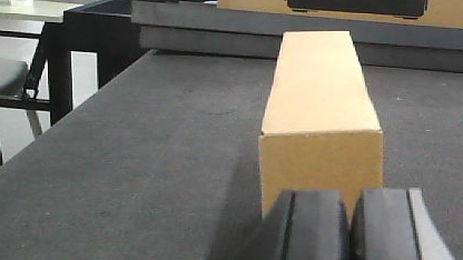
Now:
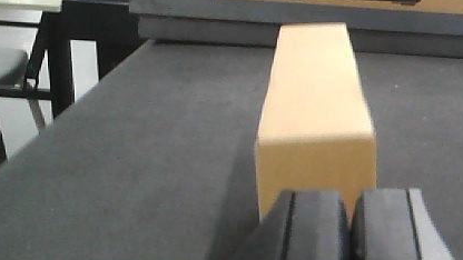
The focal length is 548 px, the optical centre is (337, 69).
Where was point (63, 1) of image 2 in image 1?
[65, 12]
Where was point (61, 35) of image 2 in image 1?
[62, 45]
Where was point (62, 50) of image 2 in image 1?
[63, 60]
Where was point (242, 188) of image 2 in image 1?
[242, 195]
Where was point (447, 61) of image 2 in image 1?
[449, 75]
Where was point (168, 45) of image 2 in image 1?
[169, 55]
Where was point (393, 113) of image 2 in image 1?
[395, 125]
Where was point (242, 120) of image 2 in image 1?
[242, 129]
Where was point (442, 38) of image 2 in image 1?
[444, 52]
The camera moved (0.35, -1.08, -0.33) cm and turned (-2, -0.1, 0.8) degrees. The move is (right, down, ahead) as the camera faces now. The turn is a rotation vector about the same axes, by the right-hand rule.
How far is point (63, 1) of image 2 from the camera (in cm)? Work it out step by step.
Match in image 1: (65, 12)
Lens distortion: small
With the camera's turn undone = (65, 12) rotated by (2, 0.1, -0.8) degrees = (64, -4)
Disparity in y = -4 − 1 = -5 px, too small to triangulate
Depth ≈ 133.4 cm
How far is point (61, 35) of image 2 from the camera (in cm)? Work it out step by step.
Match in image 1: (62, 45)
Lens distortion: small
With the camera's turn undone = (62, 45) rotated by (2, 0.1, -0.8) degrees = (62, 30)
Disparity in y = 30 − 35 = -5 px, too small to triangulate
Depth ≈ 141.4 cm
